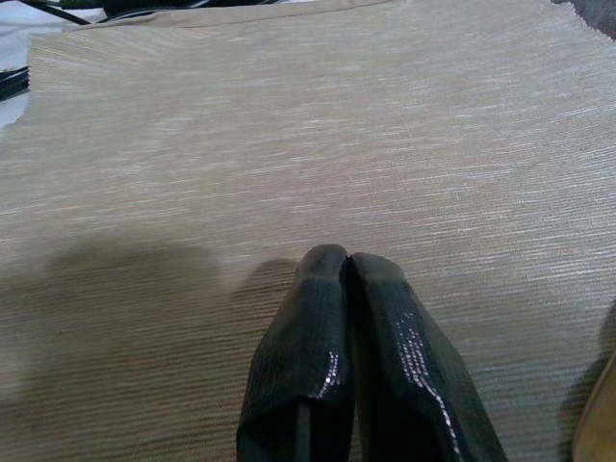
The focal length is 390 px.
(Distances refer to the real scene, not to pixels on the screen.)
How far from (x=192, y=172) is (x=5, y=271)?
0.077 m

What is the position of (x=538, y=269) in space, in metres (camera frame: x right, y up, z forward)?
(0.070, -0.012, 0.118)

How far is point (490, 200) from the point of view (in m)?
0.140

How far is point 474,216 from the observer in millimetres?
136

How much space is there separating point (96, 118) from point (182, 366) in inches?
6.64

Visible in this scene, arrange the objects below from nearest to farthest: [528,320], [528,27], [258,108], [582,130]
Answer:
[528,320]
[582,130]
[258,108]
[528,27]

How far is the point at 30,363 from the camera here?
0.111 meters

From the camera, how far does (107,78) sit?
243 millimetres

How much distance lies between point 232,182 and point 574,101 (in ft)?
0.531

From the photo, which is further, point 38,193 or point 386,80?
point 386,80

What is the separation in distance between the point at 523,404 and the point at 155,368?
9.5 cm

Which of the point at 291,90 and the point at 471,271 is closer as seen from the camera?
the point at 471,271

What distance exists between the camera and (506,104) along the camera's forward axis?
18.6 centimetres

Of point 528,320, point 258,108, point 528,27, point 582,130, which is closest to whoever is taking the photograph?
point 528,320

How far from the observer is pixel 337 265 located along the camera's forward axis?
91mm

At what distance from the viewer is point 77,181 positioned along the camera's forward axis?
6.87 inches

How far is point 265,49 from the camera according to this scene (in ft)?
0.853

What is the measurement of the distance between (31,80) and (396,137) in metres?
0.230

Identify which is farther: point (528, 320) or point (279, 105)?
point (279, 105)

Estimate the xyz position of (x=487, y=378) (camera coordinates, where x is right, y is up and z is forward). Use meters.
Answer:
(0.045, -0.037, 0.097)

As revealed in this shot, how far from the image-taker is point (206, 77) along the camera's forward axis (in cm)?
23.9

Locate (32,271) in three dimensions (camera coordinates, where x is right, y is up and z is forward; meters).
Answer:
(-0.098, -0.014, 0.136)

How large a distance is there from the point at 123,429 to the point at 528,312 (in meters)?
0.112
